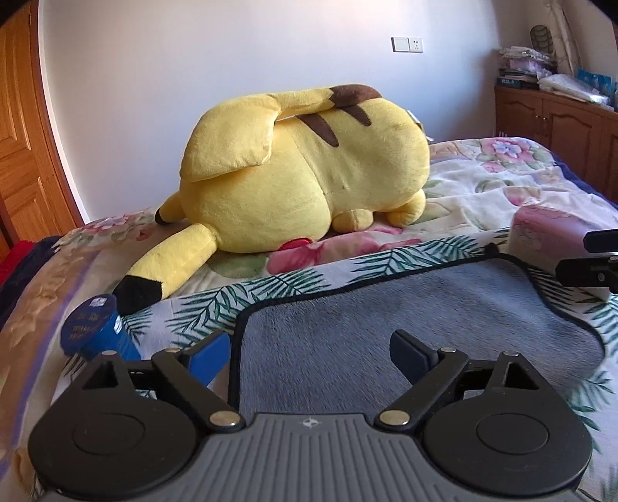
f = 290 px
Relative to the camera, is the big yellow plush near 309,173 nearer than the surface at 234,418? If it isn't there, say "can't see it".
No

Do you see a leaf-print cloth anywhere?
Yes

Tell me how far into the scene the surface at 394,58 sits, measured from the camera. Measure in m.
1.079 m

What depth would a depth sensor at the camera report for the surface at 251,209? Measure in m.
0.340 m

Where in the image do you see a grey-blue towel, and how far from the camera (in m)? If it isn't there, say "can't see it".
406,309, 0.231 m

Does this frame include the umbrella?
No

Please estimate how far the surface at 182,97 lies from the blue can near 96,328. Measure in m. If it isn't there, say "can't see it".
1.277 m

